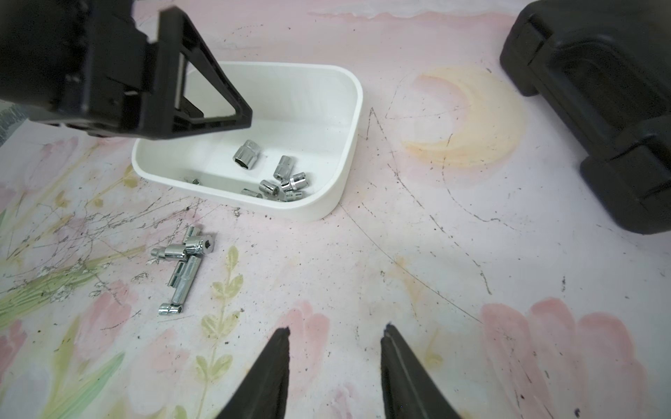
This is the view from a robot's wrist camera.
For a straight-on approach to the black case at (x=585, y=53), shift the end effector 0.24 m right and 0.11 m up.
Measured from the fingertips, the white storage box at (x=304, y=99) is 0.28 m away.
The remaining forward travel before the fingers are even with the black case at (x=585, y=53) is 0.20 m.
